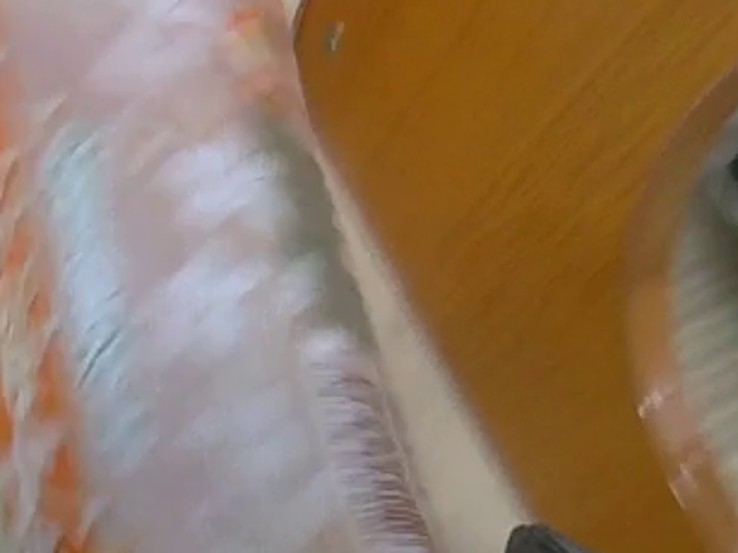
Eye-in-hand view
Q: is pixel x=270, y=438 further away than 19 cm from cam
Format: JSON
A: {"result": false}
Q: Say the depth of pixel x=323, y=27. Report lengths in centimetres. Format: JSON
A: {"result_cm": 22.0}
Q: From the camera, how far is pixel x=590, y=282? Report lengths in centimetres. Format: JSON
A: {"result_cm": 17.7}
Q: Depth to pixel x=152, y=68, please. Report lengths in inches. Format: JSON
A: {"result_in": 5.6}
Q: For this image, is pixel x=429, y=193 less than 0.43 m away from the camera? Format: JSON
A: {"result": true}
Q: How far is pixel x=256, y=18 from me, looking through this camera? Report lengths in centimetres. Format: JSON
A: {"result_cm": 15.9}
